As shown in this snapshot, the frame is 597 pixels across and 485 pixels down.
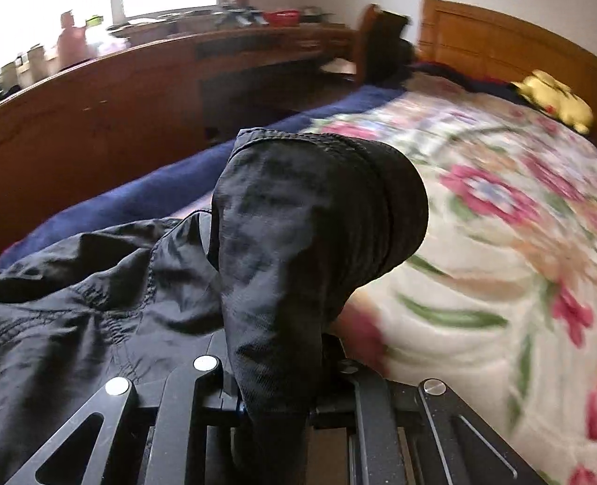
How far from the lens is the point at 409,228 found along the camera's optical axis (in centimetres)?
10.4

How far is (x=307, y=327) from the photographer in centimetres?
7.6

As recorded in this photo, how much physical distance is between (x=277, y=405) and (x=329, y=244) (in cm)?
4.5

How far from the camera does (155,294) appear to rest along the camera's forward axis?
214 mm

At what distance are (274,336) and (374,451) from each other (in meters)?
0.04

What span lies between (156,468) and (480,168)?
0.67 meters

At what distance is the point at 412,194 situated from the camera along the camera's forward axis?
0.10 metres

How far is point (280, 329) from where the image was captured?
73 millimetres

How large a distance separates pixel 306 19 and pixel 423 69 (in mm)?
758

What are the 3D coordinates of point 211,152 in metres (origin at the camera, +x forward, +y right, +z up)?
(0.539, -0.165, 0.173)

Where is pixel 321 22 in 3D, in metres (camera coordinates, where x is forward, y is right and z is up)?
(1.477, 0.173, 1.355)

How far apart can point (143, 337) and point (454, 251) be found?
0.35 m

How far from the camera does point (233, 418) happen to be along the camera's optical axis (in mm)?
68

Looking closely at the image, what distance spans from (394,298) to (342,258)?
22.6cm

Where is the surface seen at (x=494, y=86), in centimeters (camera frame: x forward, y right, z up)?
(101.0, 91.8, 70.5)

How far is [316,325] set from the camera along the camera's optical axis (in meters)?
0.08

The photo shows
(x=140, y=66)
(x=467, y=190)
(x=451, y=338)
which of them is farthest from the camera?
(x=140, y=66)

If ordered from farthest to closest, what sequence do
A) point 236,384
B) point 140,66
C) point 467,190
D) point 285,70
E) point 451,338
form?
point 285,70 → point 140,66 → point 467,190 → point 451,338 → point 236,384

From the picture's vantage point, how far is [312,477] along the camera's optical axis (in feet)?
0.54

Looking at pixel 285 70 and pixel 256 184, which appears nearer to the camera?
pixel 256 184

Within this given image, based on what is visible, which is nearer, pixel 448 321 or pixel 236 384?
pixel 236 384

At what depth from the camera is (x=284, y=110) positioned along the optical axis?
104.3 cm

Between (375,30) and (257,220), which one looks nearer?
(257,220)
